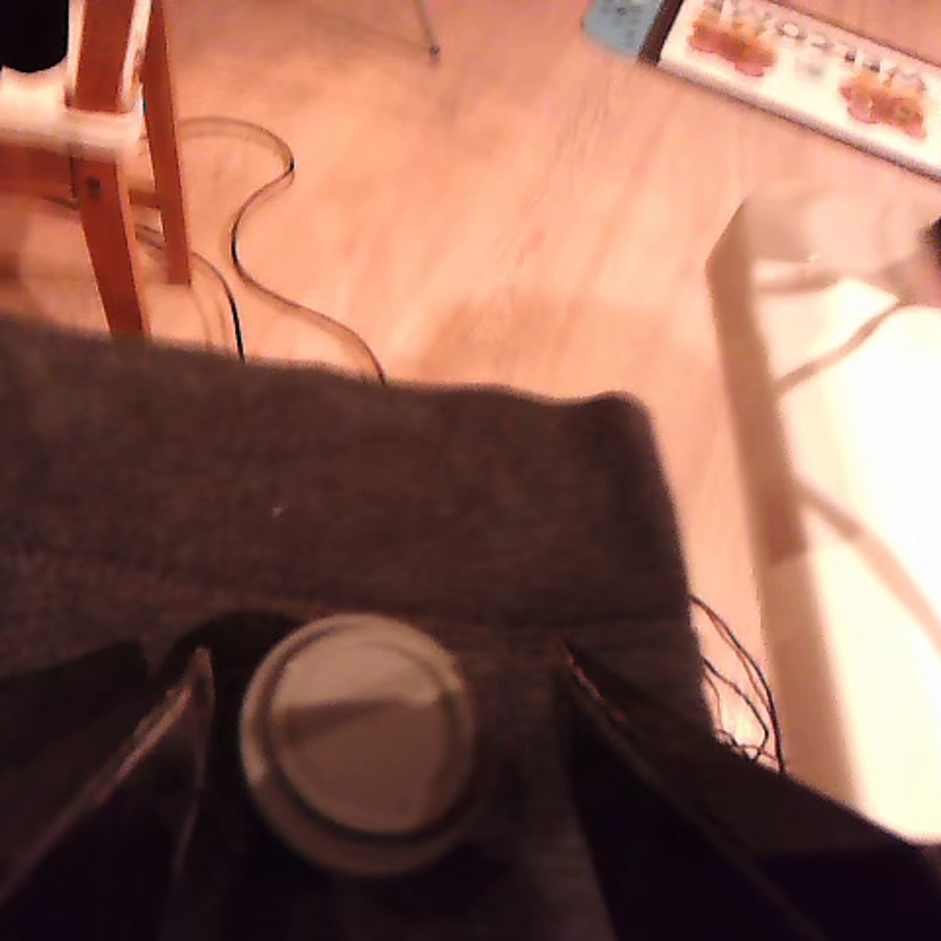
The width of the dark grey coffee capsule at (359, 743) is 3 cm.
